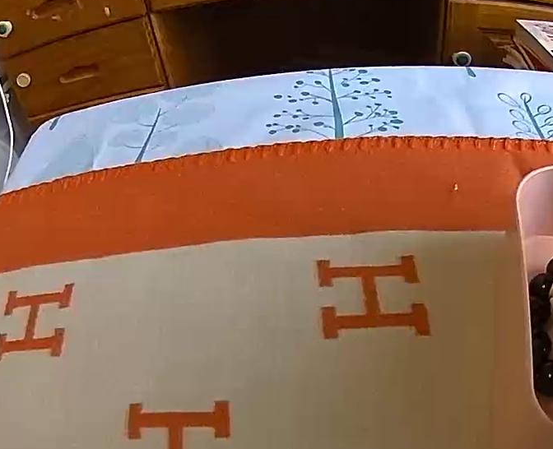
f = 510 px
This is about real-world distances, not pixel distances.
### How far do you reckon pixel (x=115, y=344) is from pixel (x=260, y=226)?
~92 millimetres

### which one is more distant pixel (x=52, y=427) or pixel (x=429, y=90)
pixel (x=429, y=90)

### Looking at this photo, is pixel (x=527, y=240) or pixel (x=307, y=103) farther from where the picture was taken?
pixel (x=307, y=103)

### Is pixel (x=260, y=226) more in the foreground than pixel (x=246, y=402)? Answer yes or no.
no

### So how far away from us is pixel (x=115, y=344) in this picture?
~223 millimetres

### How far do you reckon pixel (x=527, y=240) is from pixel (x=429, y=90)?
~150 millimetres

